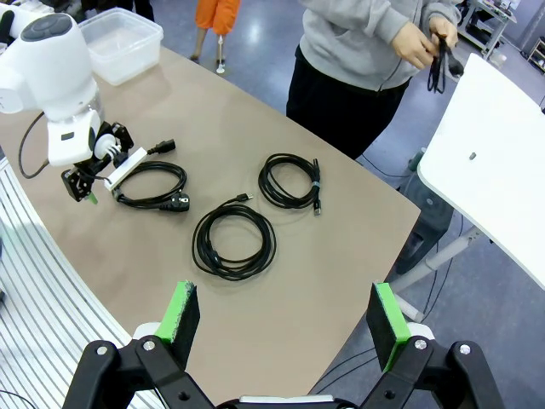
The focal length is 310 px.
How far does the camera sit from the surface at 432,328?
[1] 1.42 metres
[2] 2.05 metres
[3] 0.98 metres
1
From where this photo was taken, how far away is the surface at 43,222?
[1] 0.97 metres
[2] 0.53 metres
2
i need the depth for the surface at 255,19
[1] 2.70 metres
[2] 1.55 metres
1
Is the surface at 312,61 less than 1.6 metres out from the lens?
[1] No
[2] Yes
2
